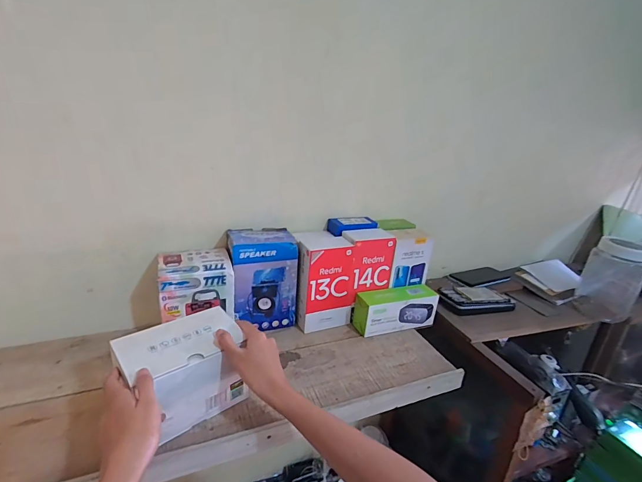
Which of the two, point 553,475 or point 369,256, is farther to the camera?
point 553,475

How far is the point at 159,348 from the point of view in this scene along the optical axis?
431mm

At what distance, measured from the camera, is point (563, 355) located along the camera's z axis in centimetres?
122.9

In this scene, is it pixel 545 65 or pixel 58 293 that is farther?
pixel 545 65

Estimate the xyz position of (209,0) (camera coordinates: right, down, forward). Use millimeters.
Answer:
(-174, -372, 544)

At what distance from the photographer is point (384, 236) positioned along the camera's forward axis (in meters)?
0.669

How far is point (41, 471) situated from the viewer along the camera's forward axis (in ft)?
1.261

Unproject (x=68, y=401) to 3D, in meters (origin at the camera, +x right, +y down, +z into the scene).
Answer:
(-0.347, 0.221, 0.476)

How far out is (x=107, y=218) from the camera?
0.581 meters

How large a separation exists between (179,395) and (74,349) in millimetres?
274

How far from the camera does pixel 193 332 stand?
1.516ft

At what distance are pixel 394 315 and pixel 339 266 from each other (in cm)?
15.1

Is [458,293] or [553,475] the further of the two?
[553,475]

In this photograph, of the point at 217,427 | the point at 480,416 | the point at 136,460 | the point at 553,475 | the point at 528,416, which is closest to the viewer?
the point at 136,460

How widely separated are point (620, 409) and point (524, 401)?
71.0 cm

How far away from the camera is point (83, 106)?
1.684 ft

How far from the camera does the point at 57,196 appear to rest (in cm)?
53.9

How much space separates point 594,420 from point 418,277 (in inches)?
25.10

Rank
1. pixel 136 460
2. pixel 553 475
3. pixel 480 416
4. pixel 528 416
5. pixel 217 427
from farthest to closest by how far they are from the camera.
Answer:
pixel 553 475
pixel 480 416
pixel 528 416
pixel 217 427
pixel 136 460

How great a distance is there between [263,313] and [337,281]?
15.1 centimetres

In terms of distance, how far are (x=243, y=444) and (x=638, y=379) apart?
6.383 ft

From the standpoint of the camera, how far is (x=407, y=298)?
2.247ft

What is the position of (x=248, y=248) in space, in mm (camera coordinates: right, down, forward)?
(-124, 13, 595)
